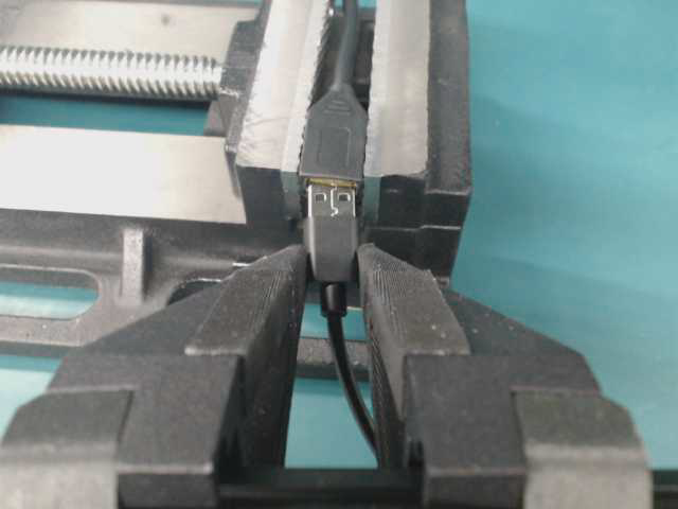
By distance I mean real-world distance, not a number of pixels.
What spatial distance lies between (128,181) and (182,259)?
0.028 meters

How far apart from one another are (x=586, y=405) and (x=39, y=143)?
0.606 ft

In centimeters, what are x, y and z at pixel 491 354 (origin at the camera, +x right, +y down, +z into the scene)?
(2.1, 1.2, 9.3)

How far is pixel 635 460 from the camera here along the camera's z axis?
0.072 meters

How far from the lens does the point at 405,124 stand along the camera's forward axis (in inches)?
7.50

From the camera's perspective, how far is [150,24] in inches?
9.72

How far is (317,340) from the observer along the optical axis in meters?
0.203

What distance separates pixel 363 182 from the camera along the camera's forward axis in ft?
0.595

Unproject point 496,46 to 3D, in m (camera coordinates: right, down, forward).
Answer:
(0.067, -0.091, 0.287)

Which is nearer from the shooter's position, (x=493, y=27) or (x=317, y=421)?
(x=317, y=421)

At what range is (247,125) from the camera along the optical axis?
18.7cm

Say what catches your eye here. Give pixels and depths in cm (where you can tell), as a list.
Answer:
- fixed female connector (332, 138): 18.4 cm
- USB cable (329, 239)

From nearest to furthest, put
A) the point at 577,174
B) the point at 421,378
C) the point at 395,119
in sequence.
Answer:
the point at 421,378 → the point at 395,119 → the point at 577,174

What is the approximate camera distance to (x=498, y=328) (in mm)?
102

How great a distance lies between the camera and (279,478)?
0.079m

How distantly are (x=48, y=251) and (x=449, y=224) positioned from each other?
0.121 m

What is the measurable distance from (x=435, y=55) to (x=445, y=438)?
16.2 centimetres

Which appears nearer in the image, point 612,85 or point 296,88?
point 296,88
